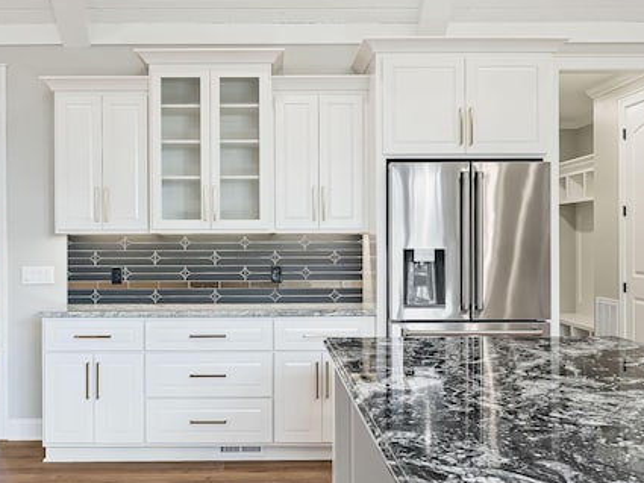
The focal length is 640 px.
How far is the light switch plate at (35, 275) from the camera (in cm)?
411.7
